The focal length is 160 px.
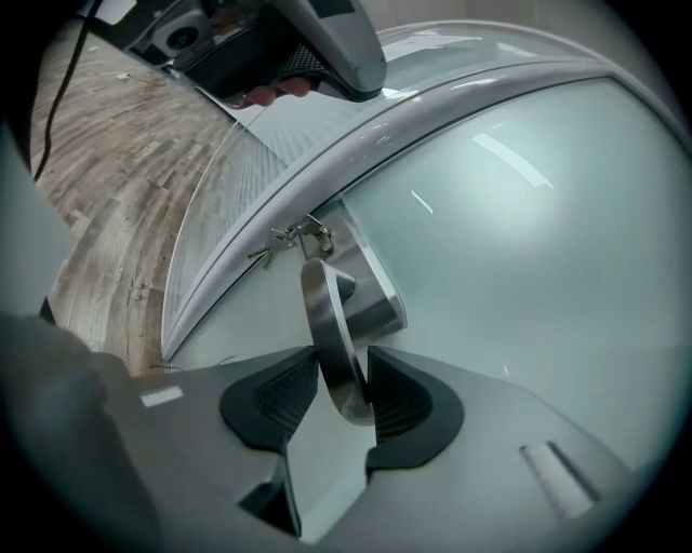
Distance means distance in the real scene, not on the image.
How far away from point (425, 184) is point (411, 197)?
0.019 m

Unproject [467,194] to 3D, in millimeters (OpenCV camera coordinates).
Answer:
(101, -65, 111)

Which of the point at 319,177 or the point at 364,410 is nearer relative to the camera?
the point at 364,410

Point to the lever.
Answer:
(330, 334)

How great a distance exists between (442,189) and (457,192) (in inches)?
0.53

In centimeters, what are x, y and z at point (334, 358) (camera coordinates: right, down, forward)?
(-0.7, 5.1, 9.0)

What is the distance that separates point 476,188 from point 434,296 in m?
0.101

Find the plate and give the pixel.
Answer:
(369,285)

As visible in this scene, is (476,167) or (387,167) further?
(387,167)

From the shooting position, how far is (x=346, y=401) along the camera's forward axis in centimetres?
8.6

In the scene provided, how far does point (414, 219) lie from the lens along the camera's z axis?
5.10 inches

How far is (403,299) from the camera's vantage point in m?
0.118

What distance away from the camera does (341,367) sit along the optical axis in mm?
88

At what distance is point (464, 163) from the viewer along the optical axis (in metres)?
0.117

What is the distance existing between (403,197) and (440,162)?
0.055m

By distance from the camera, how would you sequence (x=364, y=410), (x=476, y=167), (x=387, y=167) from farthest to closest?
(x=387, y=167), (x=476, y=167), (x=364, y=410)

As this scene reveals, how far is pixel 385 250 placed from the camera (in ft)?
0.437

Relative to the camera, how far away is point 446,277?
0.108 meters

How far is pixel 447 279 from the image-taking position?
4.21 inches
